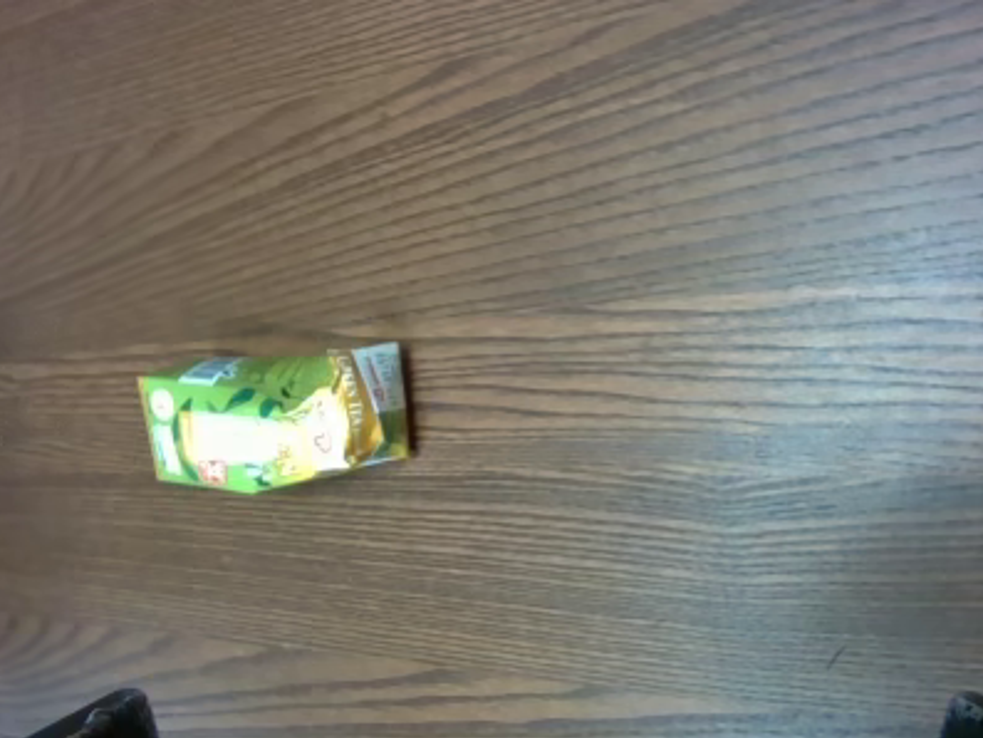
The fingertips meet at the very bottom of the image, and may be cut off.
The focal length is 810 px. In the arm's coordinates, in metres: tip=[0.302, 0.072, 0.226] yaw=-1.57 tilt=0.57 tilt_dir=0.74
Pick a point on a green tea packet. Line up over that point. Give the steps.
Green tea packet: at (278, 422)
Spot straight below the gripper: (786, 522)
Gap right in the image ≈ -0.212 m
Gap up in the image ≈ 0.038 m
Image right, in the arm's axes = (cos(yaw), sin(yaw)) = (cos(-1.57), sin(-1.57)) = (0.001, -1.000)
Image up, in the arm's axes = (-sin(yaw), cos(yaw)) = (1.000, 0.001)
Move = gap right × image right + gap up × image up = -0.212 × (0.001, -1.000) + 0.038 × (1.000, 0.001) = (0.038, 0.212) m
Goal = tip + move = (0.302, 0.072) + (0.038, 0.212) = (0.340, 0.284) m
Length of the move = √(0.038² + 0.212²) = 0.215 m
Lined up before moving (within 0.02 m)? 0.215 ≥ 0.02, so no
